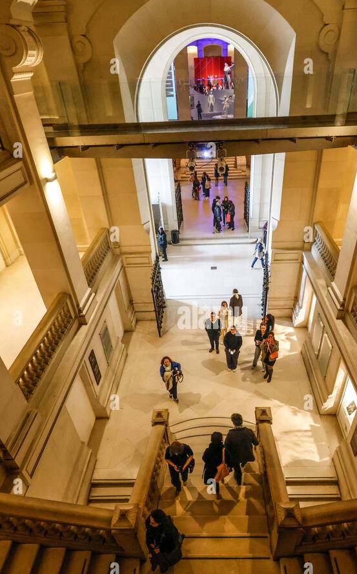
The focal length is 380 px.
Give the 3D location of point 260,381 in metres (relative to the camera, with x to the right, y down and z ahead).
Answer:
(2.01, 2.33, 8.92)

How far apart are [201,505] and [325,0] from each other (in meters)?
9.97

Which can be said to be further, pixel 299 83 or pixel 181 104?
pixel 181 104

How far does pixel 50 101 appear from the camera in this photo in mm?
8674

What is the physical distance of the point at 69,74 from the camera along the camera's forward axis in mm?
9528

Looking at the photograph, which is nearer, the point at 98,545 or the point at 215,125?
the point at 98,545

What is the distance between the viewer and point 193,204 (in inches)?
765

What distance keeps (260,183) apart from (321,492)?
37.4 ft

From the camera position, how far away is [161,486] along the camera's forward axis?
5.77 m

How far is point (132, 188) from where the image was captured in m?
10.4

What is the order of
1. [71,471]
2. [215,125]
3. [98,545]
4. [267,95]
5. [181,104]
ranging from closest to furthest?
[98,545], [71,471], [215,125], [267,95], [181,104]

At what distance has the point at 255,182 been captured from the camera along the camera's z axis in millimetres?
15116

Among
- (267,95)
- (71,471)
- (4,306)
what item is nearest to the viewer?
(71,471)

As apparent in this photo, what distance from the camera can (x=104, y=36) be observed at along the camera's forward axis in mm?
9416

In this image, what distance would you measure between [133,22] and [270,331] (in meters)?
7.64

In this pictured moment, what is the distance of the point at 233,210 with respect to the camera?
1623cm

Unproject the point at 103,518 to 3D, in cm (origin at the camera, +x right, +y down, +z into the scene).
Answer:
(-91, 280, 431)

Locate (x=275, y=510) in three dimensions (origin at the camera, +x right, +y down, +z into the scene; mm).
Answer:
(1194, 2749, 4226)

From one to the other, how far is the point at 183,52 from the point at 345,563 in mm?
22305

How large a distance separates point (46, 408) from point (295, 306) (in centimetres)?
762

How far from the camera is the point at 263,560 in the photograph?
14.2 feet

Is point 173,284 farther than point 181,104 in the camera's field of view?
No

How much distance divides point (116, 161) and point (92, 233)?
196 cm
